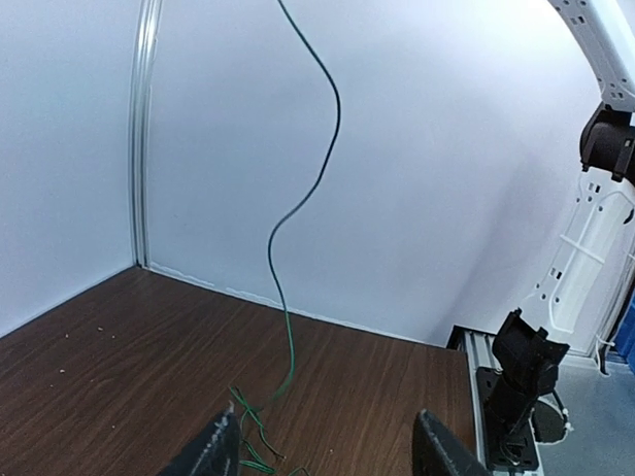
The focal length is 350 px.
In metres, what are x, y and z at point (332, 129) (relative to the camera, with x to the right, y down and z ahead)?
(0.025, -0.183, 0.565)

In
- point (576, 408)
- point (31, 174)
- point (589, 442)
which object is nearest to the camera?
point (589, 442)

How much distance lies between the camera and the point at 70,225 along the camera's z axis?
55.0 centimetres

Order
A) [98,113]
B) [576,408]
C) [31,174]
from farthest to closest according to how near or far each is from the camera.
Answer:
[98,113] → [31,174] → [576,408]

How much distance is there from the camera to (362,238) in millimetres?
604

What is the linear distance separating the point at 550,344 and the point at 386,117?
0.41m

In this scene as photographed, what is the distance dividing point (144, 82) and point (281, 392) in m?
0.66

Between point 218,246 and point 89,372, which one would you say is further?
point 218,246

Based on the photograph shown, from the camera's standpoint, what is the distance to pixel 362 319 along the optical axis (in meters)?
0.65

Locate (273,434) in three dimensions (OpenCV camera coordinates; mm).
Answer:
(-50, 222, 348)

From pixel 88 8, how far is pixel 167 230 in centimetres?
50.0

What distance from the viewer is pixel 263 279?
68.6cm

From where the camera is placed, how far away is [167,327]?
513 mm

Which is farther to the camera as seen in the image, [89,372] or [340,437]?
[89,372]

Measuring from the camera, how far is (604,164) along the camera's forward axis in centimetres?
27.9

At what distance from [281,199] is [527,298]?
1.437 ft

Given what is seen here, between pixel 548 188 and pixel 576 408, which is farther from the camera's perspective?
pixel 548 188

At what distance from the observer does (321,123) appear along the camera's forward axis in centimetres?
56.8

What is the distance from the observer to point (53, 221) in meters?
0.51

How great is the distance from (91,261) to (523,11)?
924mm

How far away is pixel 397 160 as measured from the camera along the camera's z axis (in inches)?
21.63

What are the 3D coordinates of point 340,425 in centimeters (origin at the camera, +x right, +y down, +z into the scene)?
(2.7, 22.3, 37.2)

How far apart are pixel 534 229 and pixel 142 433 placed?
2.107ft
